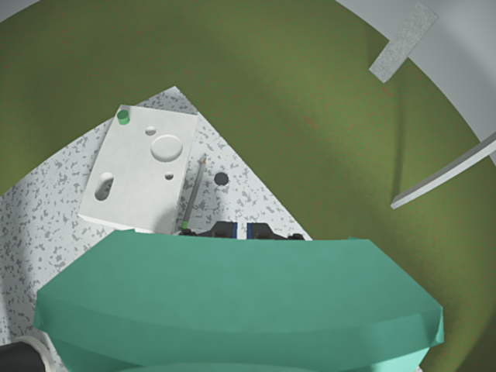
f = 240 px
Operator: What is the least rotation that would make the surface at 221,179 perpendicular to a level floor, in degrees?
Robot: 90
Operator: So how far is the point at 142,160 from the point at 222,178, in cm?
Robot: 13.4
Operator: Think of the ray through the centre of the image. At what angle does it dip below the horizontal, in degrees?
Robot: 63
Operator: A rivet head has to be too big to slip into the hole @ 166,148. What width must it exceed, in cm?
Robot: 5.3
